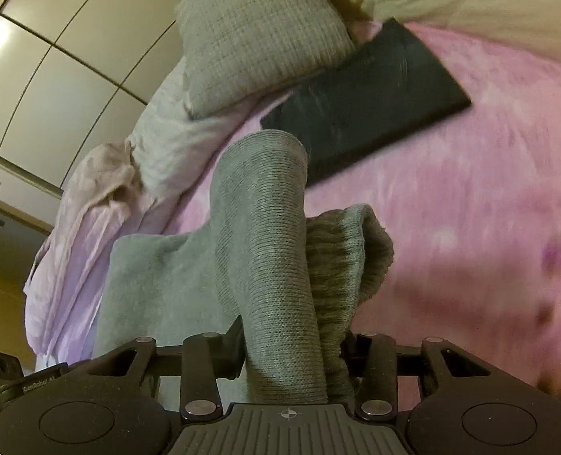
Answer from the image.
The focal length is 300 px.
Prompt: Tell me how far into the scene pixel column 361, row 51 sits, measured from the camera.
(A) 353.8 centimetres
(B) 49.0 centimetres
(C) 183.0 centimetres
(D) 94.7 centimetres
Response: B

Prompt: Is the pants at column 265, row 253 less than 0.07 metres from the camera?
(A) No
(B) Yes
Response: A

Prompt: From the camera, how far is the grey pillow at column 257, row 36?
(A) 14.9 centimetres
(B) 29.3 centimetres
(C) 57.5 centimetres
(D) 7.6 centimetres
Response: C

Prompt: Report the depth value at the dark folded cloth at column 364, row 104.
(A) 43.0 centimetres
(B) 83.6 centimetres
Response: A

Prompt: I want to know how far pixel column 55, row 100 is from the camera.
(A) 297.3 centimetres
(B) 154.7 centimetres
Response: B

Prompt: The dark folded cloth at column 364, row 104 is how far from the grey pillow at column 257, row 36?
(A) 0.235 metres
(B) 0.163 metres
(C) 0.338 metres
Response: C

